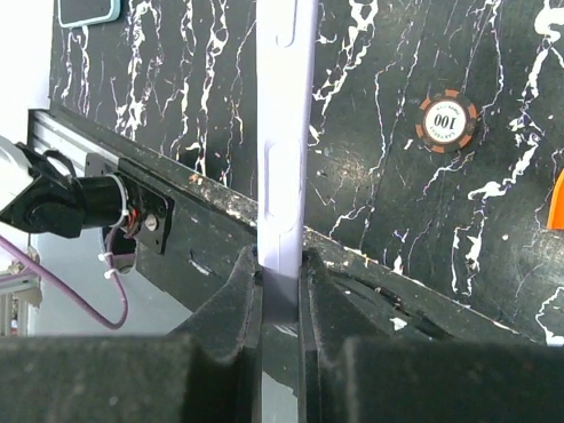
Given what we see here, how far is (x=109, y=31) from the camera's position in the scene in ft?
1.813

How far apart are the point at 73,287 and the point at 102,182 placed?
0.257 meters

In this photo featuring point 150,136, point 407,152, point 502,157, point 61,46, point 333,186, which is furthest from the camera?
point 61,46

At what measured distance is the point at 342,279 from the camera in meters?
0.360

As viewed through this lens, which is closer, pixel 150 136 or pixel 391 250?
pixel 391 250

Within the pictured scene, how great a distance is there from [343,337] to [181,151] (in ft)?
1.401

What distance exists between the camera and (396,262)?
0.322 metres

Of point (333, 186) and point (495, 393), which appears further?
point (333, 186)

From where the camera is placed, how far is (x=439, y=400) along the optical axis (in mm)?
32

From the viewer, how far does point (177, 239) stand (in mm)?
503

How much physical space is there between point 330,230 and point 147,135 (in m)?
0.273

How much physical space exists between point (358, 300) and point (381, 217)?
70mm

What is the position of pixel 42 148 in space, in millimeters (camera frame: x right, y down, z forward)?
(-393, -105, 736)

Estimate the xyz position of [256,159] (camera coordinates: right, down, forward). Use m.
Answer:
(-0.023, -0.047, 0.405)

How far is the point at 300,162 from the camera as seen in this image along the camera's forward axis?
0.108 metres

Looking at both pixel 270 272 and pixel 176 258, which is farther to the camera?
pixel 176 258

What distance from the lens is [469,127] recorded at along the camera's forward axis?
0.274 m

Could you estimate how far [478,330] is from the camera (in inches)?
11.39

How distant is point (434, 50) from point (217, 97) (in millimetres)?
216

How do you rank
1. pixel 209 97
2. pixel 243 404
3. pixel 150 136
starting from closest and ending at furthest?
pixel 243 404, pixel 209 97, pixel 150 136

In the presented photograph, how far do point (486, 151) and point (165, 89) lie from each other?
1.134 feet

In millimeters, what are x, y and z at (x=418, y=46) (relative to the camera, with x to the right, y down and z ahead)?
(91, -110, 293)

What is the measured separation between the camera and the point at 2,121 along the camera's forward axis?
713 millimetres
